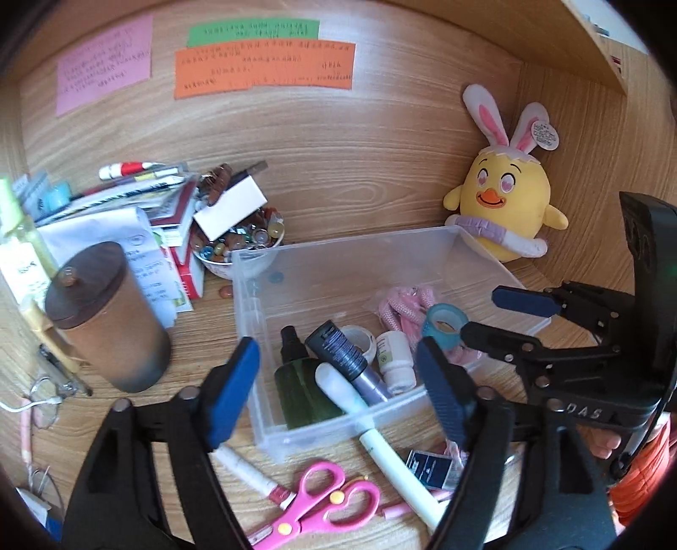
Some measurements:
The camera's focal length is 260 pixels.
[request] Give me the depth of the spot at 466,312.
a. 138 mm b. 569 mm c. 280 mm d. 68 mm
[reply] c
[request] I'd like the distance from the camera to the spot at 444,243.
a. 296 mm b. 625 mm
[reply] a
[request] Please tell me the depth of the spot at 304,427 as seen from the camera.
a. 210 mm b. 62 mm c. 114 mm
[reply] c
